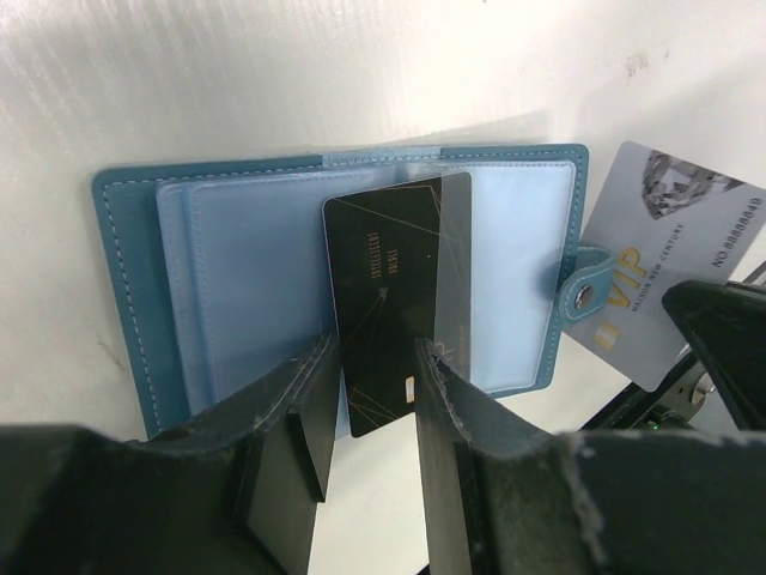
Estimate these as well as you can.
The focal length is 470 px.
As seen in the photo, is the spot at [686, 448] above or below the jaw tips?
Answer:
In the photo, the spot at [686, 448] is below the jaw tips.
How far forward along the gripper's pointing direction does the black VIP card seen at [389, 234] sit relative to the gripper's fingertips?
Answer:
Along the gripper's pointing direction, the black VIP card seen at [389, 234] lies ahead of the fingertips by 2.4 cm.
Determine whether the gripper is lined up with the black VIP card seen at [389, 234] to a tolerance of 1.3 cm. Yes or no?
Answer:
No
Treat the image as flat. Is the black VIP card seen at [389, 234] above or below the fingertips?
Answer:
In the image, the black VIP card seen at [389, 234] is above the fingertips.
